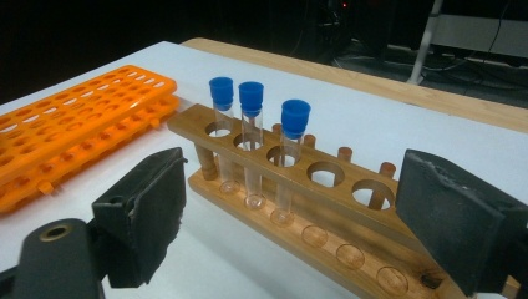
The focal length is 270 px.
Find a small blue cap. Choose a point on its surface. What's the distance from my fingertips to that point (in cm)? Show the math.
Where the fingertips would meet: at (284, 165), depth ≈ 11.2 cm
Small blue cap: at (249, 89), depth ≈ 17.2 cm
Ahead = object depth - fingertip depth = 17.2 - 11.2 = 6.0 cm
Right of the fingertips ≈ -1.8 cm
Down from the fingertips ≈ -4.5 cm
Total distance = sqrt(ahead^2 + right^2 + down^2) = sqrt(6.0^2 + (-1.8)^2 + (-4.5)^2) = 7.7 cm
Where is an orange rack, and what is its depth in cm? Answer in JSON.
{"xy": [59, 133], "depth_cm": 29.0}
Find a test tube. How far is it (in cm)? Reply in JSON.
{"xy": [221, 84], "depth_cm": 18.2}
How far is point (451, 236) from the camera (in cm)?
7.0
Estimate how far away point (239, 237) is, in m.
0.233
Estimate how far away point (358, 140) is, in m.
0.318
